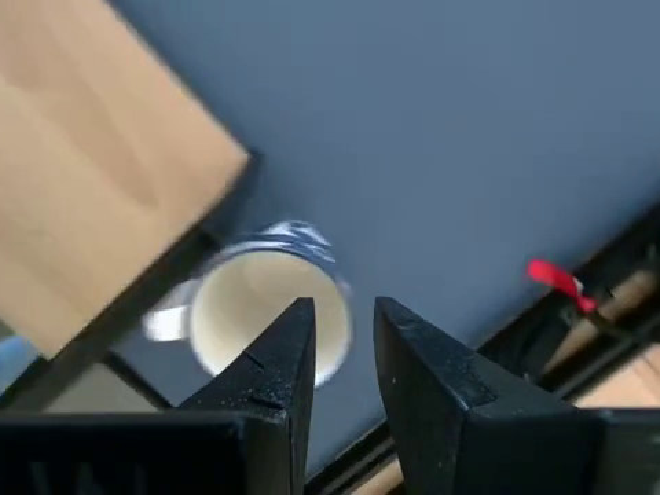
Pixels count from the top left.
Operator: Depth estimate for the red clamp located at <554, 281>, please. Measure in centimetres. Tell me briefly.
Robot: Roughly 32.9 cm from the viewpoint.
Operator: Depth estimate for the striped mug located at <252, 310>, please. Measure in centimetres. Tell me briefly.
Robot: Roughly 23.5 cm from the viewpoint.
Operator: Depth estimate for the point at <55, 83>, please. Measure in centimetres. Tell me briefly.
Robot: Roughly 26.0 cm from the viewpoint.
